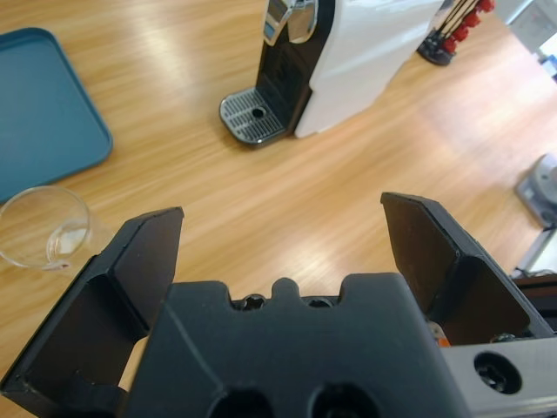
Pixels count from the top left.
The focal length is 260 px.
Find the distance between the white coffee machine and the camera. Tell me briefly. About 269 mm.
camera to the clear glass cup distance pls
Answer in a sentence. I'd say 282 mm.
